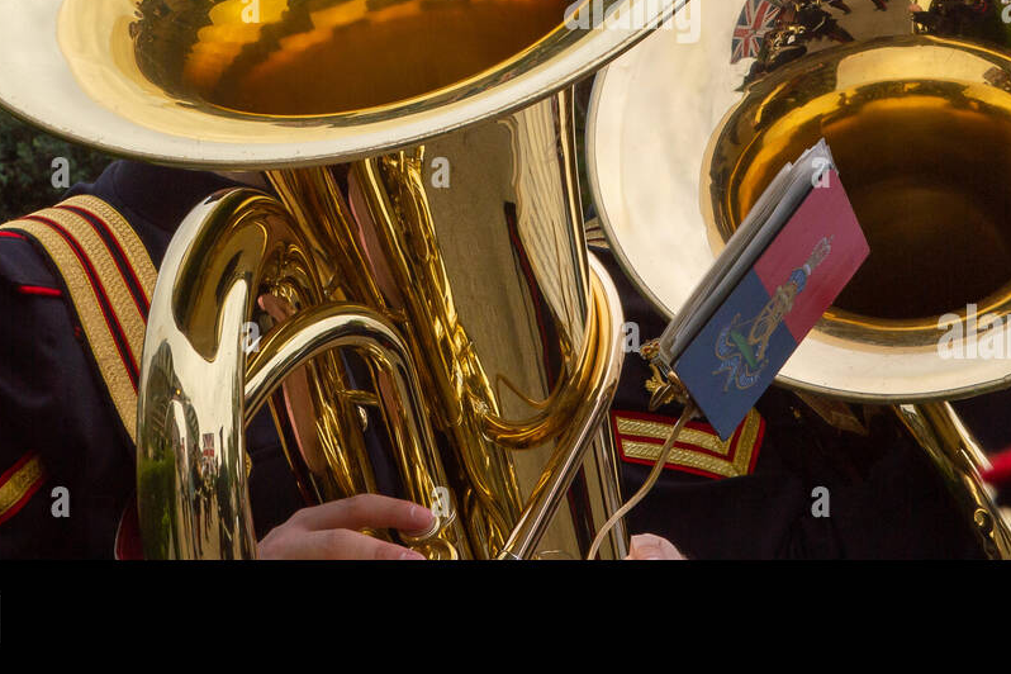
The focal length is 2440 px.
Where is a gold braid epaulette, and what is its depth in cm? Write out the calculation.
Position in the image: (100, 288)
Endpoints: (71, 199), (133, 438)
Size in pixels = sqrt((133 - 71)^2 + (438 - 199)^2) = 247 px
True size: about 18.0 cm
Depth = focal length * true size / size in pixels = 2440 * 18.0 / 247 = 177.8 cm
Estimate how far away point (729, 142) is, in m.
1.726
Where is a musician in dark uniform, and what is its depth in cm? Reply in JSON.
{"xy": [50, 399], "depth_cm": 172.5}
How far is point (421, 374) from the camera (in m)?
1.491
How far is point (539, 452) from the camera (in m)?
1.495
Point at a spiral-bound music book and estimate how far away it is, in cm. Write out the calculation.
Position in the image: (764, 293)
Endpoints: (696, 404), (836, 171)
Size in pixels = sqrt((836 - 696)^2 + (404 - 171)^2) = 272 px
True size: about 15.1 cm
Depth = focal length * true size / size in pixels = 2440 * 15.1 / 272 = 135.5 cm
